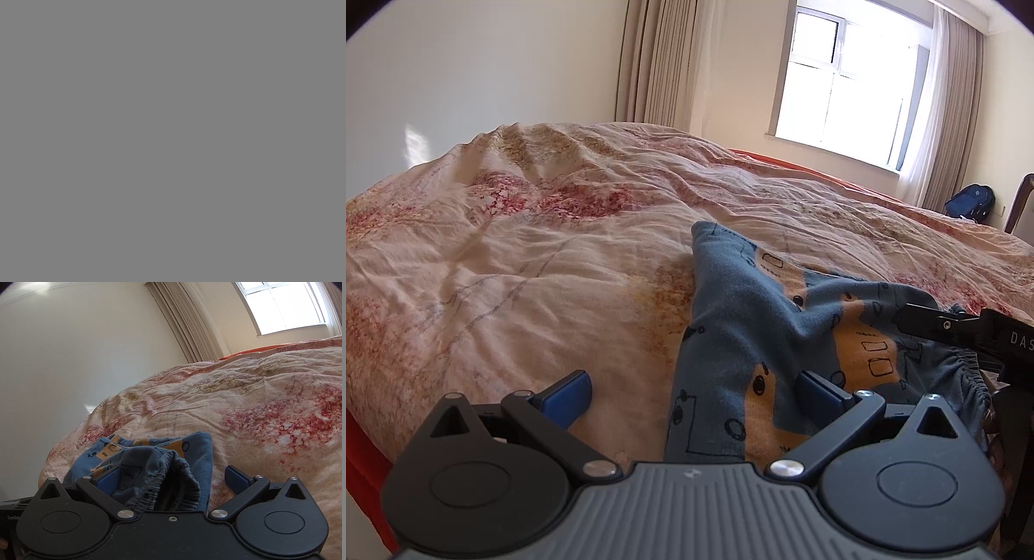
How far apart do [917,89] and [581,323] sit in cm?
375.6

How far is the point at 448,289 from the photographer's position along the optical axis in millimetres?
186

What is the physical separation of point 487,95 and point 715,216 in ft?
5.13

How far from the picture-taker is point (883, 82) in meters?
2.39

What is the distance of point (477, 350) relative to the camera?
144 mm

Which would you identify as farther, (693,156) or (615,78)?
(615,78)

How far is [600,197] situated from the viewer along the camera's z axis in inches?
13.28

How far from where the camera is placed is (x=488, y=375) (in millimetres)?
136

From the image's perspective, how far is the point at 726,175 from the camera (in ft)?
1.64

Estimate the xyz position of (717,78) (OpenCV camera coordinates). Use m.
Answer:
(0.204, -1.871, 2.241)

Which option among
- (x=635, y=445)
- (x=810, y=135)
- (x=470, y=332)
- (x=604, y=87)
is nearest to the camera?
(x=635, y=445)

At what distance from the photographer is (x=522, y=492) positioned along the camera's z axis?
47 mm

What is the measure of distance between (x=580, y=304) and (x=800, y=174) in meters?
0.59

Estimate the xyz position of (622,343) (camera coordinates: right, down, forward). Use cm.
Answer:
(-3.8, 2.4, 16.7)

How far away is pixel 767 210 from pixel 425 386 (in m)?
0.39

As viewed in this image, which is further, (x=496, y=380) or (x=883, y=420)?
(x=496, y=380)

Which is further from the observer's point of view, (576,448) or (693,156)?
(693,156)

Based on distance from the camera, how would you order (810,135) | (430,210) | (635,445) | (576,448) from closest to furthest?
(576,448) → (635,445) → (430,210) → (810,135)

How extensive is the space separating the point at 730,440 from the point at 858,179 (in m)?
3.00

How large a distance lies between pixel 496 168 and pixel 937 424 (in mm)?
519

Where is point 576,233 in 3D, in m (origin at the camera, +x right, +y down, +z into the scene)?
(-0.109, -0.062, 0.282)

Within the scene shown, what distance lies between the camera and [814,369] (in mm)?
151

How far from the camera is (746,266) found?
7.24 inches
